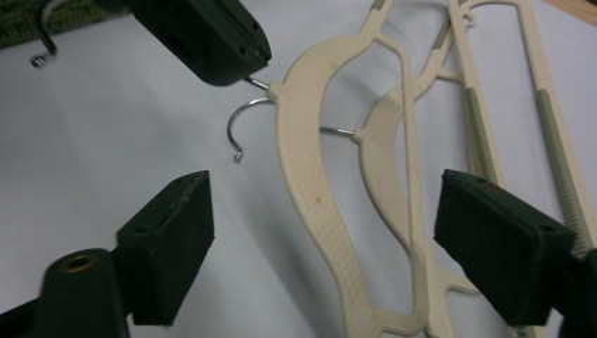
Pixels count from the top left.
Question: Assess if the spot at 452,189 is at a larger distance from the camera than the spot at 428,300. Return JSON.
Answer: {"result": false}

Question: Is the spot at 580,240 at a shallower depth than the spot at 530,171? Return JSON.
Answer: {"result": true}

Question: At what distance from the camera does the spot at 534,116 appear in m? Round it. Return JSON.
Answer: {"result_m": 0.20}

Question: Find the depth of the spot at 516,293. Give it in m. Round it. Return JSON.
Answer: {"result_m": 0.07}

